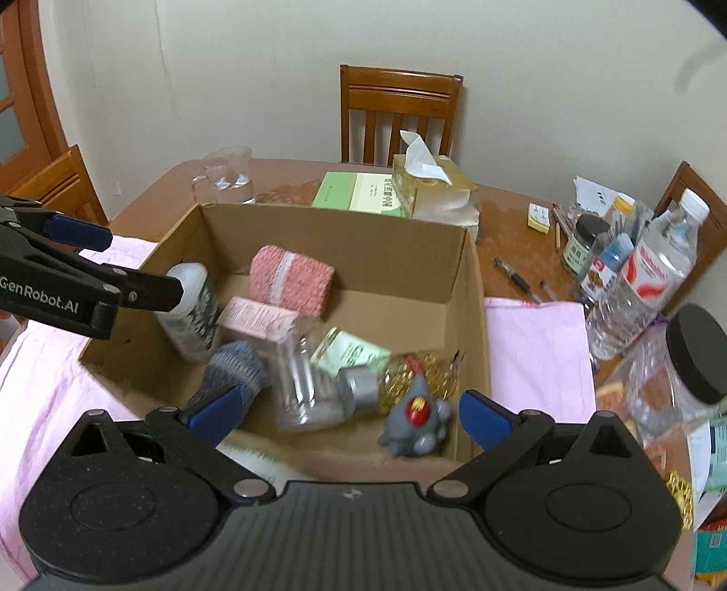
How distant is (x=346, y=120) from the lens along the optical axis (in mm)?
966

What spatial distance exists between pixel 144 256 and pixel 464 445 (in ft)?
1.566

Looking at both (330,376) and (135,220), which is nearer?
(330,376)

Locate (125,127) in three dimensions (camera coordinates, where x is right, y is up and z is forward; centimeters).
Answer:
(-110.6, 90.1, 119.5)

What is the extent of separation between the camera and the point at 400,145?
1.015m

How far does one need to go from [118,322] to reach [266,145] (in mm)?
1148

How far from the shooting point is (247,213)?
0.327 meters

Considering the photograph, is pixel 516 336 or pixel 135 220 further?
pixel 135 220

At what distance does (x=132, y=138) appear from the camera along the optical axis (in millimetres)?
1242

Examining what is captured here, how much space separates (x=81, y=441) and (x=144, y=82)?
162.3 centimetres

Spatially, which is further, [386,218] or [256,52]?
[256,52]

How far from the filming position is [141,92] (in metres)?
1.040

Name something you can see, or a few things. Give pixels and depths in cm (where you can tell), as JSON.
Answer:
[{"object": "gold-filled bottle", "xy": [409, 373], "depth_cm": 25.0}, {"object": "grey toy", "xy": [416, 428], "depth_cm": 21.2}, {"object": "clear jar", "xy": [296, 378]}]

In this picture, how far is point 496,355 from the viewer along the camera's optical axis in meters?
0.324

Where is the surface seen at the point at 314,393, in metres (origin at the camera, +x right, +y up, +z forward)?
(-0.029, -0.064, 0.263)

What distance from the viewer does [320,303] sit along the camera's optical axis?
338 mm

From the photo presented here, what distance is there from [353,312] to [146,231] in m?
0.391

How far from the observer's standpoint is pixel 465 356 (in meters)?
0.254
